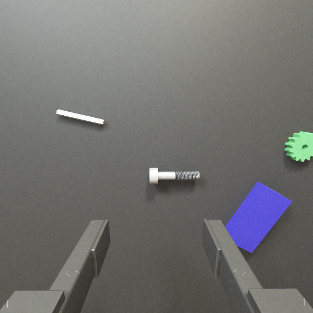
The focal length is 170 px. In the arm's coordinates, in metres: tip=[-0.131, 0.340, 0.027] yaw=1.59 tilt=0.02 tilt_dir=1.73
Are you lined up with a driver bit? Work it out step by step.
Driver bit: pixel (80, 117)
Where the gripper would land: (154, 189)
Offset right in the picture ~ -0.081 m
Offset up in the picture ~ 0.092 m
Picture right, in the arm's axes = (cos(yaw), sin(yaw)) = (cos(1.59), sin(1.59)) = (-0.019, 1.000)
Picture up, in the arm's axes = (-sin(yaw), cos(yaw)) = (-1.000, -0.019)
Move = offset right * picture right + offset up * picture up = -0.081 * (-0.019, 1.000) + 0.092 * (-1.000, -0.019) = (-0.090, -0.083) m
New position = tip + move = (-0.131, 0.340) + (-0.090, -0.083) = (-0.221, 0.257) m
Length of the move = sqrt((-0.090)**2 + (-0.083)**2) = 0.122 m
Lined up (within 0.02 m)? 0.122 >= 0.02, so no
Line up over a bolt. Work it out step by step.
Bolt: pixel (170, 175)
Where the gripper would land: (154, 189)
Offset right in the picture ~ 0.018 m
Offset up in the picture ~ 0.024 m
Picture right, in the arm's axes = (cos(yaw), sin(yaw)) = (cos(1.59), sin(1.59)) = (-0.019, 1.000)
Picture up, in the arm's axes = (-sin(yaw), cos(yaw)) = (-1.000, -0.019)
Move = offset right * picture right + offset up * picture up = 0.018 * (-0.019, 1.000) + 0.024 * (-1.000, -0.019) = (-0.024, 0.018) m
New position = tip + move = (-0.131, 0.340) + (-0.024, 0.018) = (-0.155, 0.358) m
Length of the move = sqrt((-0.024)**2 + 0.018**2) = 0.030 m
Lined up to begin with (within 0.02 m)? 0.030 >= 0.02, so no
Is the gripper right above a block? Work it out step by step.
Block: pixel (256, 216)
Where the gripper would land: (154, 189)
Offset right in the picture ~ 0.122 m
Offset up in the picture ~ -0.026 m
Picture right, in the arm's axes = (cos(yaw), sin(yaw)) = (cos(1.59), sin(1.59)) = (-0.019, 1.000)
Picture up, in the arm's axes = (-sin(yaw), cos(yaw)) = (-1.000, -0.019)
Move = offset right * picture right + offset up * picture up = 0.122 * (-0.019, 1.000) + (-0.026) * (-1.000, -0.019) = (0.024, 0.122) m
New position = tip + move = (-0.131, 0.340) + (0.024, 0.122) = (-0.107, 0.462) m
Length of the move = sqrt(0.024**2 + 0.122**2) = 0.124 m
Lined up (within 0.02 m)? 0.124 >= 0.02, so no
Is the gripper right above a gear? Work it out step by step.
Gear: pixel (300, 146)
Where the gripper would land: (154, 189)
Offset right in the picture ~ 0.171 m
Offset up in the picture ~ 0.056 m
Picture right, in the arm's axes = (cos(yaw), sin(yaw)) = (cos(1.59), sin(1.59)) = (-0.019, 1.000)
Picture up, in the arm's axes = (-sin(yaw), cos(yaw)) = (-1.000, -0.019)
Move = offset right * picture right + offset up * picture up = 0.171 * (-0.019, 1.000) + 0.056 * (-1.000, -0.019) = (-0.059, 0.170) m
New position = tip + move = (-0.131, 0.340) + (-0.059, 0.170) = (-0.190, 0.510) m
Length of the move = sqrt((-0.059)**2 + 0.170**2) = 0.180 m
Lined up (within 0.02 m)? 0.180 >= 0.02, so no
